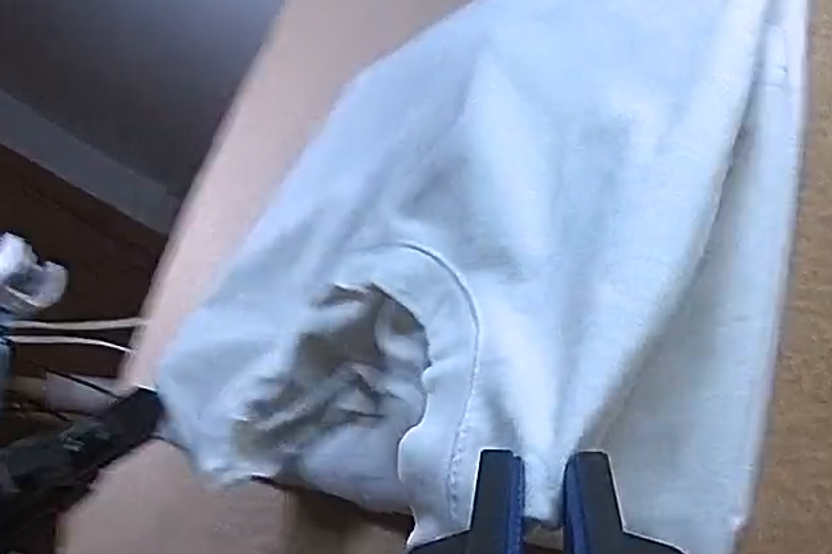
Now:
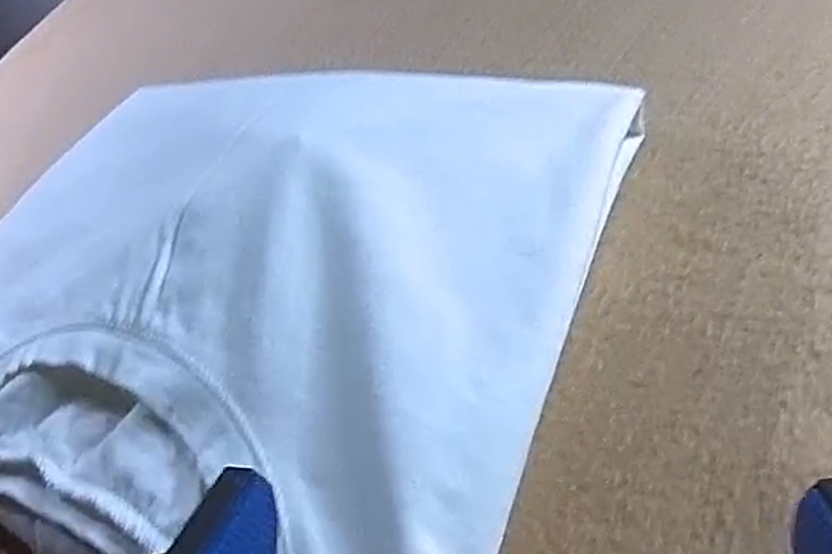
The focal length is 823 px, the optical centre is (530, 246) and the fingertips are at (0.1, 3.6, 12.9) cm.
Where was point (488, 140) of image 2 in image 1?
out of view
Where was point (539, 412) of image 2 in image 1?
[795, 210]
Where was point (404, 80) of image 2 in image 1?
out of view
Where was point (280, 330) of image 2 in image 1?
[512, 205]
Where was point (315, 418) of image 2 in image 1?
[563, 270]
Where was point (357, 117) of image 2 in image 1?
[541, 4]
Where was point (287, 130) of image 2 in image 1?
[480, 40]
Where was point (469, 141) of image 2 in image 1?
out of view
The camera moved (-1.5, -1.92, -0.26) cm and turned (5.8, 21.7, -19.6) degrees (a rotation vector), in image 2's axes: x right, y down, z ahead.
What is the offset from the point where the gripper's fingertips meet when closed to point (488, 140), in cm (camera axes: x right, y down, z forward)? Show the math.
Match in image 1: out of view, so can't triangulate
Estimated depth: about 24.2 cm
Right of the camera = (x - centre x) * depth / focal length = (488 - 530) * 24.2 / 823 = -1.2 cm
Down from the camera = (y - centre y) * depth / focal length = (140 - 246) * 24.2 / 823 = -3.1 cm
From the fingertips = (right, down, depth) - fingertips = (-1.2, -3.1, 24.2) - (0.1, 3.6, 12.9) = (-1.3, -6.7, 11.3) cm
If I closed now, would that point be between the fingertips? no
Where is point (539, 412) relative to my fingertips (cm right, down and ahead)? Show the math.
Match in image 1: (795, 210)
Lens distortion: small
Corrected for the turn = (795, 210) rotated by (-5.8, -21.7, 19.6) degrees = (463, 328)
Shift in y = 328 - 412 = -84 px
Pixels from centre = 328 - 246 = 82 px
Depth = (focal length * move down - pixels from centre * move ahead) / shift = (823 * (-1.92) - 82 * (-0.26)) / (-84) = (-1580.16 - (-21.32)) / (-84) = -1558.84 / (-84) = 18.6 cm
Right of the camera = (x - centre x) * depth / focal length = (539 - 530) * 18.6 / 823 = 0.2 cm
Down from the camera = (y - centre y) * depth / focal length = (412 - 246) * 18.6 / 823 = 3.8 cm
From the fingertips = (right, down, depth) - fingertips = (0.2, 3.8, 18.6) - (0.1, 3.6, 12.9) = (0.1, 0.2, 5.7) cm
If I closed now, would that point be between the fingertips? no
